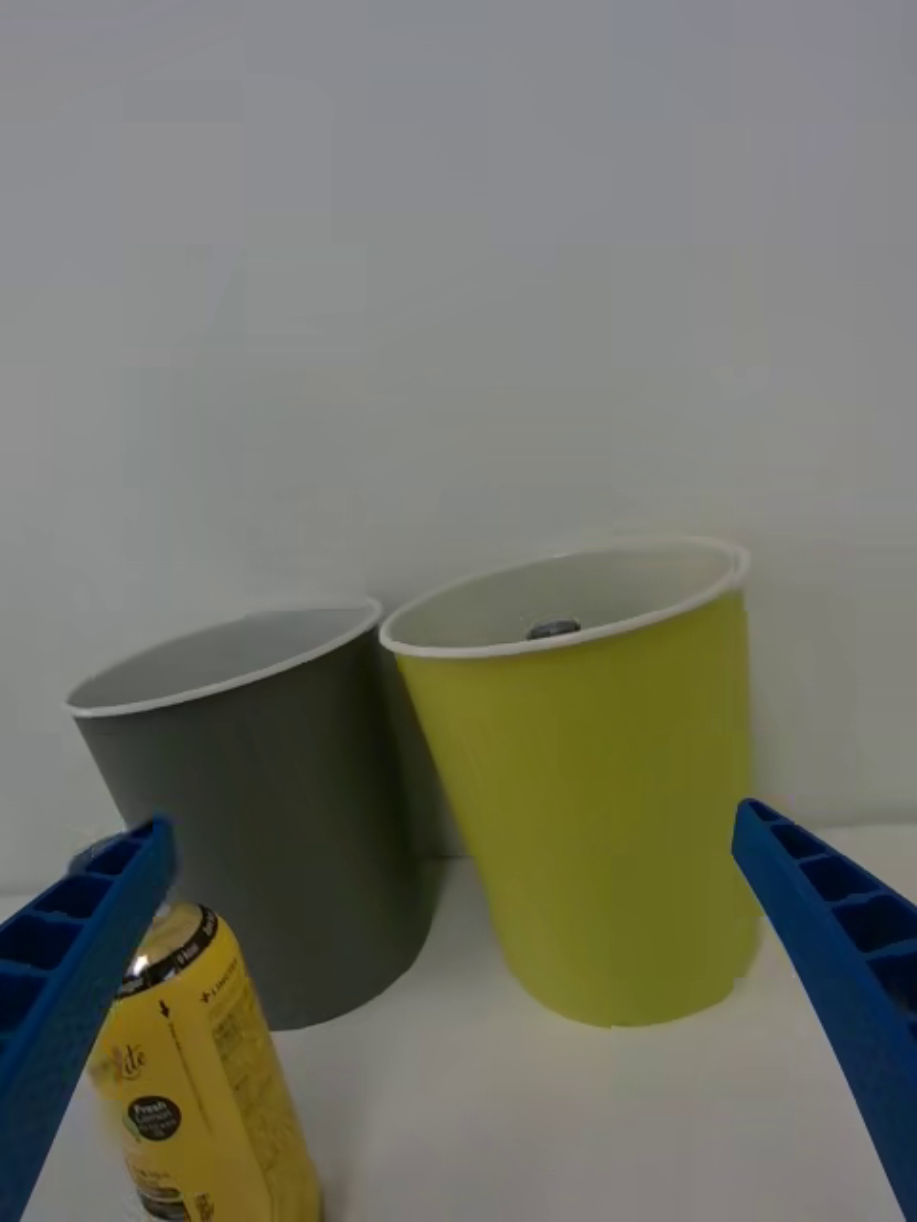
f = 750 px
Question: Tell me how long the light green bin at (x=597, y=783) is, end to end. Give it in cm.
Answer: Looks like 27.8 cm.

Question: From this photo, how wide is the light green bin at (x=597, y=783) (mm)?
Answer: Probably around 165 mm.

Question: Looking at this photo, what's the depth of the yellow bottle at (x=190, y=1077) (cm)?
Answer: It's 26.4 cm away.

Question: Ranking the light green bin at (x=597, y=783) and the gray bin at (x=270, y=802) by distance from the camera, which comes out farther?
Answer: My answer is the gray bin.

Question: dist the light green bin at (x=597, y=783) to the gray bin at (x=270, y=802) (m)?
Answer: My estimate is 0.179 m.

